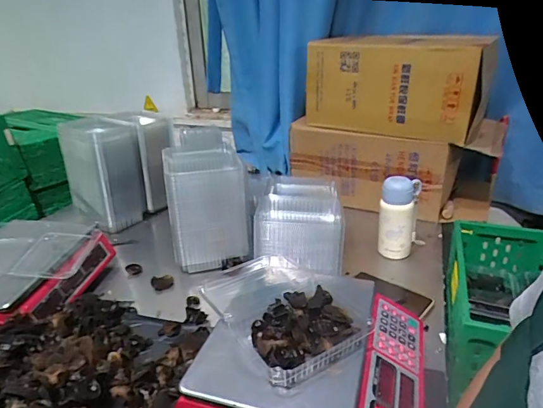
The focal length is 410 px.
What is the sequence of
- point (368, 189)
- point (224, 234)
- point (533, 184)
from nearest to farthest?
point (224, 234)
point (368, 189)
point (533, 184)

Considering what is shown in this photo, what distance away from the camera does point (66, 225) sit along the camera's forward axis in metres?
0.926

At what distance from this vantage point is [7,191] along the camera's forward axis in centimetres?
143.6

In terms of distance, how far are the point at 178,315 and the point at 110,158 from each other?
528 mm

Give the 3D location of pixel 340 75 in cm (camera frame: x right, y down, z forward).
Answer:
(17.5, -32.4, 102.8)

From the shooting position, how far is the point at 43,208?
1.613 m

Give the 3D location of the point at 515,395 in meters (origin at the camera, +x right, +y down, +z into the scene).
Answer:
(0.154, 0.121, 0.258)

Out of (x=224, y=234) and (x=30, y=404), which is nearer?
(x=30, y=404)

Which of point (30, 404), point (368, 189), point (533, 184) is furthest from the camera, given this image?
point (533, 184)

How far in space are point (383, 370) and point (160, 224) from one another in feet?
2.771

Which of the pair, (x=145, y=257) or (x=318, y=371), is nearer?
(x=318, y=371)

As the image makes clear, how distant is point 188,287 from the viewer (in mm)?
906

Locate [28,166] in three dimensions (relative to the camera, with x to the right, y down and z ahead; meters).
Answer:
(-0.942, -0.143, 1.579)

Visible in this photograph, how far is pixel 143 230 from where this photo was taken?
120.5 cm

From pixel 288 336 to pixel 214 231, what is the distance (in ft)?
1.325

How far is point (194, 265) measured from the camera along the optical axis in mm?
921

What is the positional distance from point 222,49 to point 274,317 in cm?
92.0

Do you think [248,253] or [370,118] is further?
[370,118]

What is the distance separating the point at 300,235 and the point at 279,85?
0.518m

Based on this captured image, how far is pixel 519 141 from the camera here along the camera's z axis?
4.269 feet

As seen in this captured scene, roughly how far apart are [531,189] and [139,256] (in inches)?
47.45

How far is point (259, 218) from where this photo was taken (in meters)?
0.798

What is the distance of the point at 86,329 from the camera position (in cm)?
74.8
